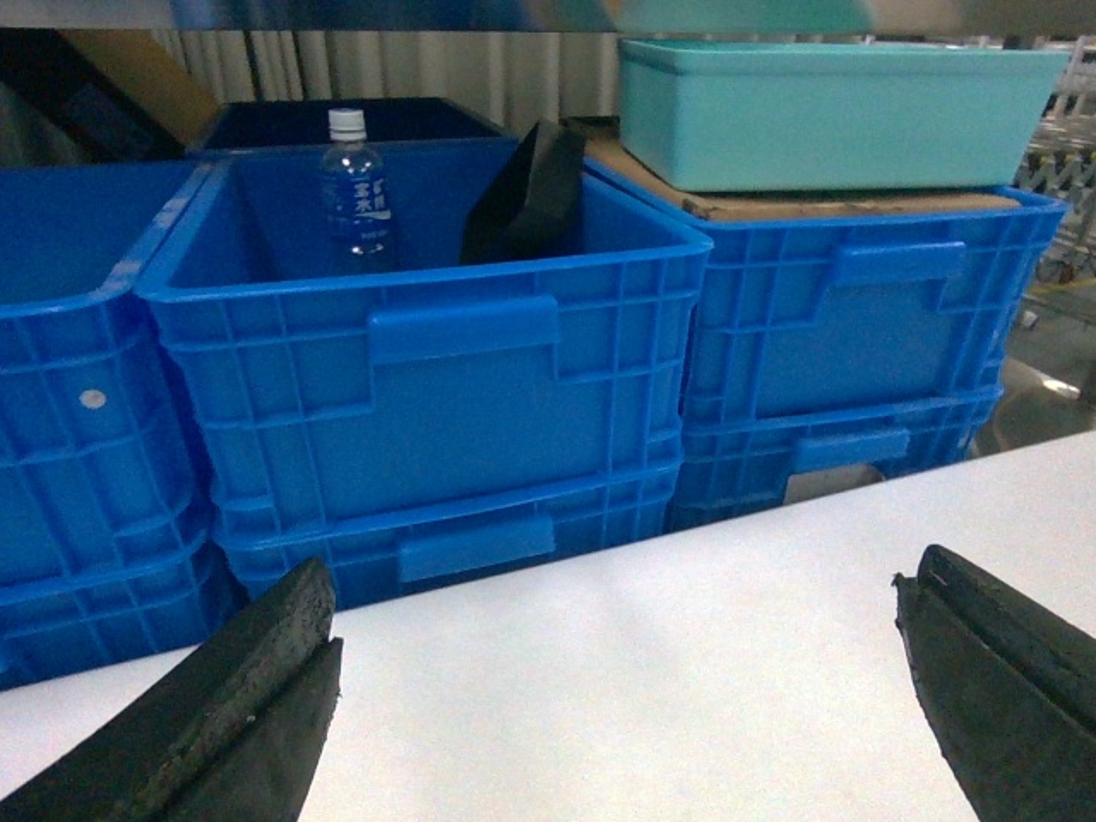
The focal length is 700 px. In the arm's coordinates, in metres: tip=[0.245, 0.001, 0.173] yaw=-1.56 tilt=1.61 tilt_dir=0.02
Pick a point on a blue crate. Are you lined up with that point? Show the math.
Blue crate: at (100, 488)
Where the gripper would land if it went straight down: below the picture
Gap right in the picture ≈ -0.252 m
Gap up in the picture ≈ 0.225 m
Picture right, in the arm's axes = (cos(yaw), sin(yaw)) = (cos(-1.56), sin(-1.56)) = (0.011, -1.000)
Picture up, in the arm's axes = (-sin(yaw), cos(yaw)) = (1.000, 0.011)
Move = gap right × picture right + gap up × picture up = -0.252 × (0.011, -1.000) + 0.225 × (1.000, 0.011) = (0.222, 0.254) m
New position = tip + move = (0.245, 0.001) + (0.222, 0.254) = (0.467, 0.255) m
Length of the move = √(0.222² + 0.254²) = 0.337 m
Lined up (within 0.02 m)? 0.337 ≥ 0.02, so no
